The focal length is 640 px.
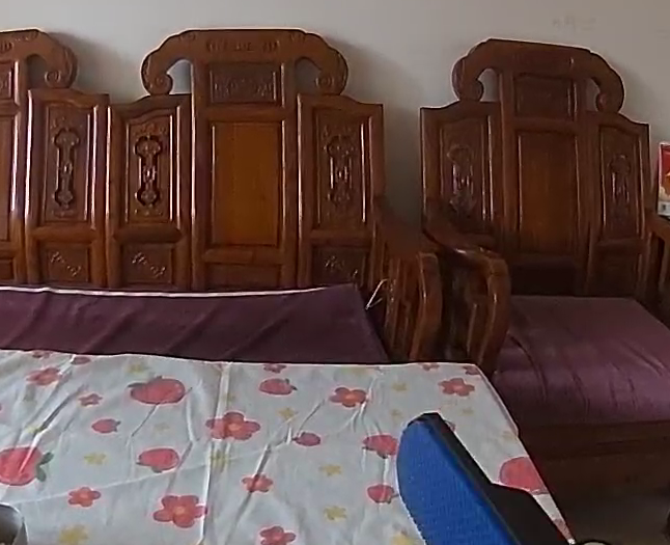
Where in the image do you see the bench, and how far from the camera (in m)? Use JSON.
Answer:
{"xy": [100, 186], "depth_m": 1.542}

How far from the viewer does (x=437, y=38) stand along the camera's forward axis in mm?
1615

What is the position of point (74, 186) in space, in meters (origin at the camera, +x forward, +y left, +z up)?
(1.536, 0.666, 0.223)

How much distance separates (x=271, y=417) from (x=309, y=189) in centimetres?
85.1

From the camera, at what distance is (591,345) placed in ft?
4.339

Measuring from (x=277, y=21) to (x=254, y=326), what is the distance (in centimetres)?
78.6

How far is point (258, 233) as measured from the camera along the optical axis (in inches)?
62.72

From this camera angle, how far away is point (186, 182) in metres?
1.565

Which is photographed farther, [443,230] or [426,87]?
[426,87]

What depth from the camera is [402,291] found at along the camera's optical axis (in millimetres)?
1258

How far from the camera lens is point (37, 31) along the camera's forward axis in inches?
58.56

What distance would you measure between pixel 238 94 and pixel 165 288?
524 mm

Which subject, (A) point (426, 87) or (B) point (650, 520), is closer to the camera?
(B) point (650, 520)

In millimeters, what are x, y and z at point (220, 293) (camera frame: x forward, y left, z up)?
(1562, 282, -51)

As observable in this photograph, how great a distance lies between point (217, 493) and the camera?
0.680 meters

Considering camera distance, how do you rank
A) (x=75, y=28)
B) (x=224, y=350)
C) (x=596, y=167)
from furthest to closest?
(x=596, y=167) → (x=75, y=28) → (x=224, y=350)

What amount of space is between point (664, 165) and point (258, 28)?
4.003ft

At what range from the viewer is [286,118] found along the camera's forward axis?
1574 millimetres
